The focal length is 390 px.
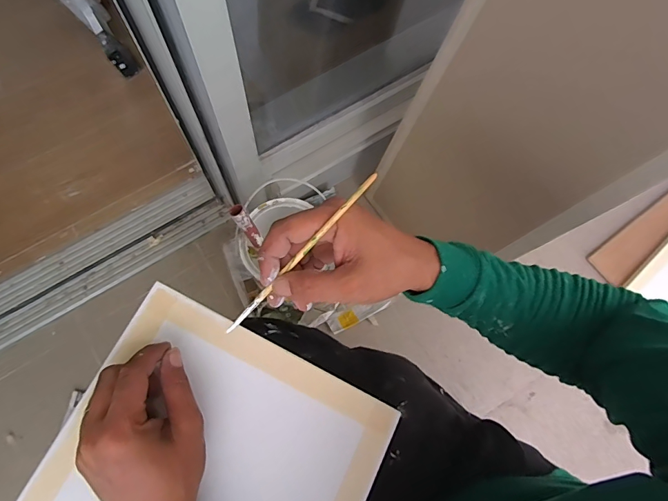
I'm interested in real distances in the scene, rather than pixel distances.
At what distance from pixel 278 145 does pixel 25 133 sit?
0.630 meters

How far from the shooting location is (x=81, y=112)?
88.6 cm

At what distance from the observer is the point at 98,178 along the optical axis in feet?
2.850

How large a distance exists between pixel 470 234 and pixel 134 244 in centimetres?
71.8

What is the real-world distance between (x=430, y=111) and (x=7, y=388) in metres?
0.998

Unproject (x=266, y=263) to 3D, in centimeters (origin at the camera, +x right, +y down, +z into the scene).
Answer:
(-5.2, 1.0, 29.6)

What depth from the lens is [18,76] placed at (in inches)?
35.76

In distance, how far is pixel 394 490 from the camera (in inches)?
15.29

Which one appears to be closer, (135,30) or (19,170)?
(135,30)

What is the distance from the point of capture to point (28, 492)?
12.03 inches

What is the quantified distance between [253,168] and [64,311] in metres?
0.541

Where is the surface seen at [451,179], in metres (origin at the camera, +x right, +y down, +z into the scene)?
(0.188, -0.115, 0.654)

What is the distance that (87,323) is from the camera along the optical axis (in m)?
0.833

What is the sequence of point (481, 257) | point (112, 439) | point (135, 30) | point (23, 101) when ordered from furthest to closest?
1. point (23, 101)
2. point (135, 30)
3. point (481, 257)
4. point (112, 439)

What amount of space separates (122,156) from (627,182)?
925 mm

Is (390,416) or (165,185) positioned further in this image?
(165,185)

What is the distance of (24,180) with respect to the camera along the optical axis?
0.856 meters

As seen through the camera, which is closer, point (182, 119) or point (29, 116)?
point (182, 119)

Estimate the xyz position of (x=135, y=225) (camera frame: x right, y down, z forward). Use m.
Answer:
(-0.460, -0.058, 0.881)

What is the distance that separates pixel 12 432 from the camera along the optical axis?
0.782 m

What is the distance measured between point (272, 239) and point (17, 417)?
2.878 feet

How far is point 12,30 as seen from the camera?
95.2 cm

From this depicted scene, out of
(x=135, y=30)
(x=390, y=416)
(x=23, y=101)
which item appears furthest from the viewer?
(x=23, y=101)
